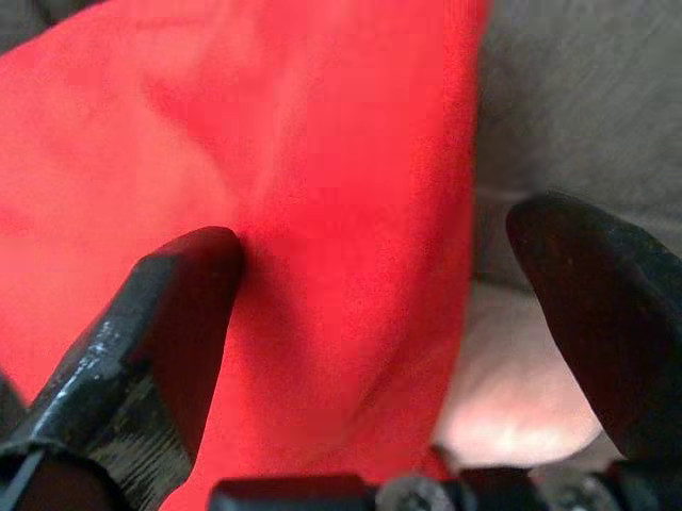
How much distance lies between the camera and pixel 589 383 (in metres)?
0.077

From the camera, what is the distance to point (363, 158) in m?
0.086

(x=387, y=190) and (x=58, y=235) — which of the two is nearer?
(x=387, y=190)

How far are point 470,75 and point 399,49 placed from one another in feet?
0.048

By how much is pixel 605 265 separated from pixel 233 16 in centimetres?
9.8

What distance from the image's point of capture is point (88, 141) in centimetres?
12.4

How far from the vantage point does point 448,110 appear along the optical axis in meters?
0.083

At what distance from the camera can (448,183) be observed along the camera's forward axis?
87 millimetres

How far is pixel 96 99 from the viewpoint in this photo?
12.3 cm

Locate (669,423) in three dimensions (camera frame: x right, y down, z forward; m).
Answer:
(0.047, 0.024, 0.061)

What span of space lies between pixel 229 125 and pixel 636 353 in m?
0.095

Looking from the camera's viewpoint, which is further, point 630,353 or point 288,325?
point 288,325

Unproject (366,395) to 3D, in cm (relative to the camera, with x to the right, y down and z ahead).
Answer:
(0.6, 3.4, 10.1)

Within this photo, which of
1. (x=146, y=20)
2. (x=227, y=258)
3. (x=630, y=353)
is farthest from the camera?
(x=146, y=20)

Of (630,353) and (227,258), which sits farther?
(227,258)

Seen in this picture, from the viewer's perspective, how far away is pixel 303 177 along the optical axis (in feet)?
0.297

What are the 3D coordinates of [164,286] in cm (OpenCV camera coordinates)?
(-2.7, 0.6, 6.6)

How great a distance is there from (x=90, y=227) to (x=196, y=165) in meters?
0.039

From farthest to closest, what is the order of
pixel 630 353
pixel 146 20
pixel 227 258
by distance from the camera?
pixel 146 20 > pixel 227 258 > pixel 630 353

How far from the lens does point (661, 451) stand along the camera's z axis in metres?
0.063

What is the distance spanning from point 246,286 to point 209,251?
0.019 meters

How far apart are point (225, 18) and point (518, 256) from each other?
0.090 metres

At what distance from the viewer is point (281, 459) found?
0.106 metres
